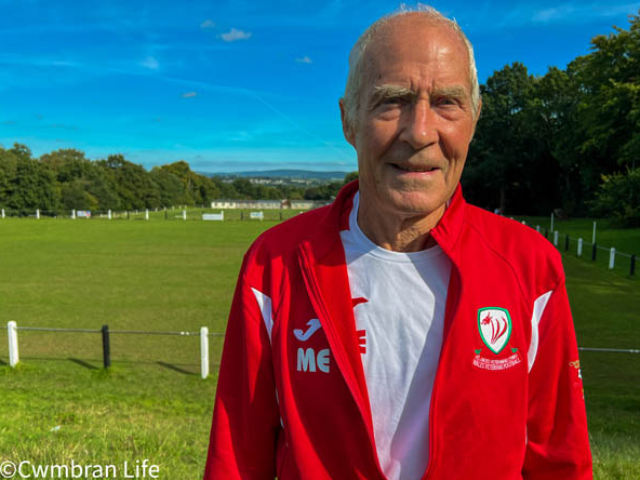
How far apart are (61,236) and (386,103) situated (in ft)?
122

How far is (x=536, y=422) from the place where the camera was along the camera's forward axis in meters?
1.69

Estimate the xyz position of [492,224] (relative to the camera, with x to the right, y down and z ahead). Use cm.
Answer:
(61, -6, 178)

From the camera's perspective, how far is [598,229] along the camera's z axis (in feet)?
127

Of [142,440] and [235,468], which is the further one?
[142,440]

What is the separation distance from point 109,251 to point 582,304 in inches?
875

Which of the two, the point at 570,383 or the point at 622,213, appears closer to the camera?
the point at 570,383

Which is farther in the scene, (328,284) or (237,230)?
(237,230)

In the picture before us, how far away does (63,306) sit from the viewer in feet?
46.2

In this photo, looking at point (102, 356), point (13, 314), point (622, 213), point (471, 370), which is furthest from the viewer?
point (622, 213)

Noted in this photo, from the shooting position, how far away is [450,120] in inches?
60.8

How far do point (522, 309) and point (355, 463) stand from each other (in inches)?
28.6

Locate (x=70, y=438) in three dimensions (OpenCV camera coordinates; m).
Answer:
(-2.54, 2.03, 5.09)

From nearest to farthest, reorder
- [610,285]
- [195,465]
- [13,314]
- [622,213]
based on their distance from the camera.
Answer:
1. [195,465]
2. [13,314]
3. [610,285]
4. [622,213]

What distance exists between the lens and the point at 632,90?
3741 cm

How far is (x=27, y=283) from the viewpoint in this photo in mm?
17312

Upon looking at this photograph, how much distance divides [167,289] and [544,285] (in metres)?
16.3

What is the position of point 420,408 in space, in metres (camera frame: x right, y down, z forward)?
(0.32, 0.54, 1.61)

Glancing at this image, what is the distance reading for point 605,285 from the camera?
17.0 metres

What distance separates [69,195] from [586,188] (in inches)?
2626

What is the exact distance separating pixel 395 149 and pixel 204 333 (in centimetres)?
803

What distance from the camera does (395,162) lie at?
1539 millimetres

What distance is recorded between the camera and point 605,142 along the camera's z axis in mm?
40988
